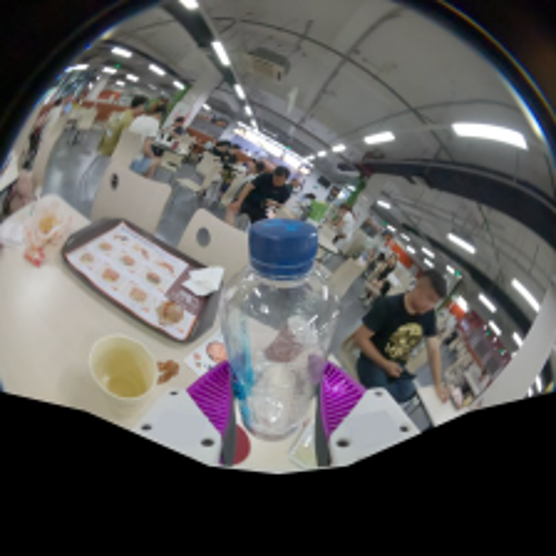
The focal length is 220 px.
Check whether the distance from the camera to the dark shirt at x=403, y=326 exceeds 200 cm. Format: JSON
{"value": false}
Check whether the distance from the camera to the tray at x=140, y=274 exceeds 60 cm. Format: JSON
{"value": false}
Check whether the distance from the camera to the paper cup at x=122, y=368 exceeds 56 cm. Format: JSON
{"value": false}
Check whether the distance from the camera to the spot at x=274, y=398 exceeds 4 cm. Format: JSON
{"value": true}
Check whether the distance from the camera to the spot at x=152, y=281 exceeds 100 cm. Format: JSON
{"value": false}
Check whether the distance from the camera to the spot at x=376, y=284 exceeds 270 cm. Format: JSON
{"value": true}
Looking at this photo, what's the depth of the spot at x=289, y=251? (Unit: centimetres) A rough figure will do. Format: JSON
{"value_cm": 8}
